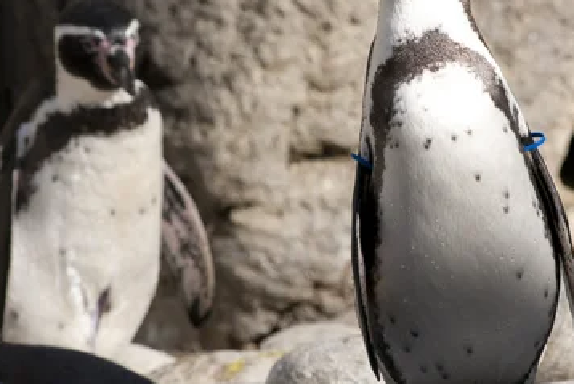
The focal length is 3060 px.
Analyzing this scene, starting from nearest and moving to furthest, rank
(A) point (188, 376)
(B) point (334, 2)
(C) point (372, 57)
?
(C) point (372, 57) < (A) point (188, 376) < (B) point (334, 2)

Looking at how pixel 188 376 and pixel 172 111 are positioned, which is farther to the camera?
pixel 172 111

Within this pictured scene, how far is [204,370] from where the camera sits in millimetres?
9754

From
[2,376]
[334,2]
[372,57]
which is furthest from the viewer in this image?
[334,2]

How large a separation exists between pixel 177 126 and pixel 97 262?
227cm

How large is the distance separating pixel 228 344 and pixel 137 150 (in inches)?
123

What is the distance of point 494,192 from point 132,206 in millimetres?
4291

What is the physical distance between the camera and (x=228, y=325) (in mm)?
12645

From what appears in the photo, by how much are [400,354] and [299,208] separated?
6.51 meters

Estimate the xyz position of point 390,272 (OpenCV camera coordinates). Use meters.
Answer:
(0.20, 0.15, 5.84)

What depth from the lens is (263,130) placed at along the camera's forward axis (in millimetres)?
12187

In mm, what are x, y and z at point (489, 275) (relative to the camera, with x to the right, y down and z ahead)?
(382, 157, 5750)

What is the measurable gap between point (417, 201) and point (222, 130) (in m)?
6.44

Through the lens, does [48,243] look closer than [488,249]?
No

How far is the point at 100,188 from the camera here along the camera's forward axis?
9741 mm

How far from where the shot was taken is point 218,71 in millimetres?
12052

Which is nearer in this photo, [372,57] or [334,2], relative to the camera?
[372,57]

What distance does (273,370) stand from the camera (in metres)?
8.12

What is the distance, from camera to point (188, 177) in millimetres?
12356

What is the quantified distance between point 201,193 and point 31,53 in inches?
46.5

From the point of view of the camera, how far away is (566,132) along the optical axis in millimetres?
13057

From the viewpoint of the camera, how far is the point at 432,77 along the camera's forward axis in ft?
18.6

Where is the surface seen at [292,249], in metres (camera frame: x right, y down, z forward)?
(0.02, 0.23, 12.43)
